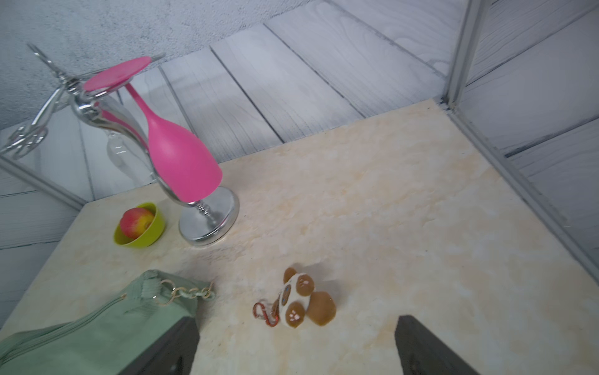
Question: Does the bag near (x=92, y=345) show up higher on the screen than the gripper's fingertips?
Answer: No.

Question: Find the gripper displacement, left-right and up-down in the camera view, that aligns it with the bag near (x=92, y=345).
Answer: 11.8 inches to the left and 9.0 inches down, roughly.

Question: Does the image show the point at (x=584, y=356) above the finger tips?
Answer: No.

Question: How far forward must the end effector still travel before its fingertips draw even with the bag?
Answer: 4.6 inches ahead.

